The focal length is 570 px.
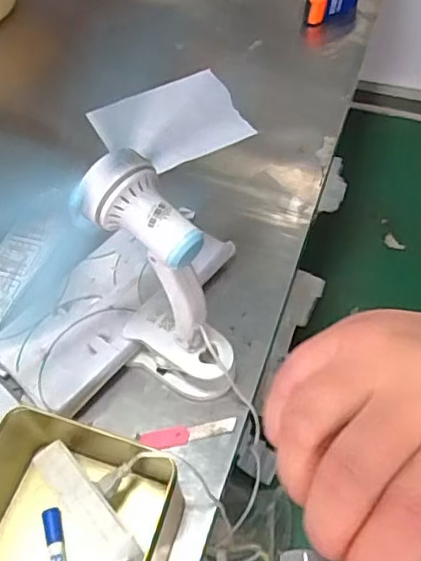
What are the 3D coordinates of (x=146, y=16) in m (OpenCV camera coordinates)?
(-0.168, -0.693, 1.422)

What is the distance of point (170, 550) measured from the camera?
25.20 inches

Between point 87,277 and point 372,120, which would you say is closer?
point 87,277

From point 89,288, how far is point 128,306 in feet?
0.221

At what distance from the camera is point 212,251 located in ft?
2.599

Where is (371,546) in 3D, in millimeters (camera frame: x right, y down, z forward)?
(48, 77, 182)

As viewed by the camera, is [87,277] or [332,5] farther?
[332,5]

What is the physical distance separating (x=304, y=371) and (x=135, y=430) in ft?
1.728

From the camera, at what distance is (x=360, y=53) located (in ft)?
3.545

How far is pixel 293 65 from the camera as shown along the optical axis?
109.2cm

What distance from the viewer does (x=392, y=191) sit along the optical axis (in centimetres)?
168.5

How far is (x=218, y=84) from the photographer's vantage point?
3.476 feet

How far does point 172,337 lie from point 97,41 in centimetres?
100.4

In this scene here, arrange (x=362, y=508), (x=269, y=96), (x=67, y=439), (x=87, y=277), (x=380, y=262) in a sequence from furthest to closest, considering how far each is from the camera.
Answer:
1. (x=380, y=262)
2. (x=269, y=96)
3. (x=87, y=277)
4. (x=67, y=439)
5. (x=362, y=508)

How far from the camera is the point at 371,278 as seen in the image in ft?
5.303

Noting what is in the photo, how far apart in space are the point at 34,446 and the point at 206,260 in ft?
1.009

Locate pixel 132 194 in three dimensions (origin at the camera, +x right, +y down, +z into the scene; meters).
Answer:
(-0.074, -0.082, 0.538)

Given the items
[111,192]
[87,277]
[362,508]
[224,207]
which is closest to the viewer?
[362,508]

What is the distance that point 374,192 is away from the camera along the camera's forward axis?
65.66 inches

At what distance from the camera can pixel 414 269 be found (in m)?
1.643

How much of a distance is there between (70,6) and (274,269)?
94.3 cm

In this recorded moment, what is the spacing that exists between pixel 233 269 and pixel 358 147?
1099mm
